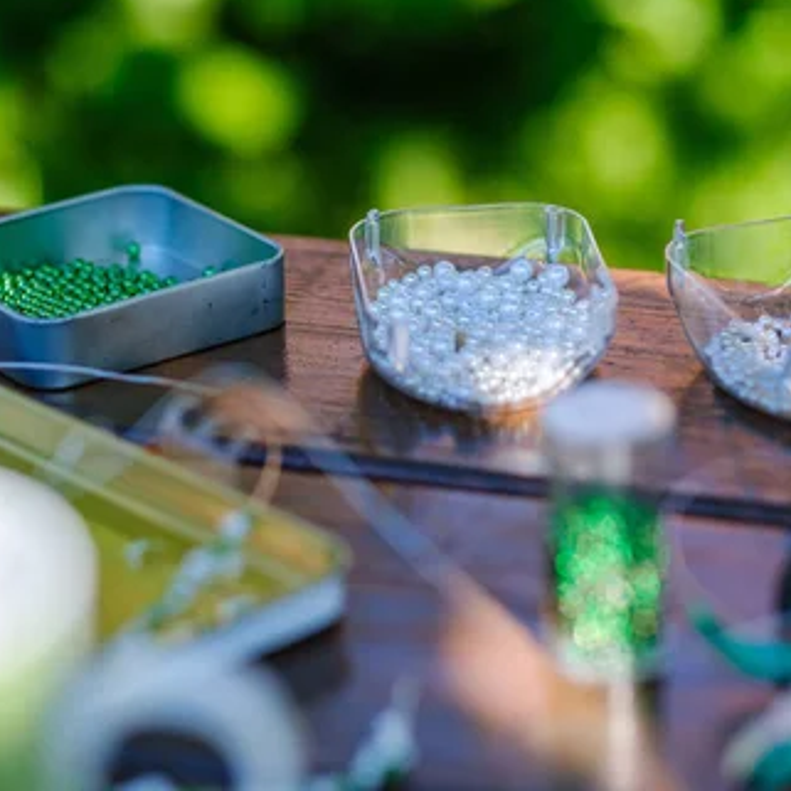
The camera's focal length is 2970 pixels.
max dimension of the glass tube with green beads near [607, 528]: 2.1in
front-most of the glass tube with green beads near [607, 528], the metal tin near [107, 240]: The glass tube with green beads
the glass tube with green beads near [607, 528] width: 0.8in
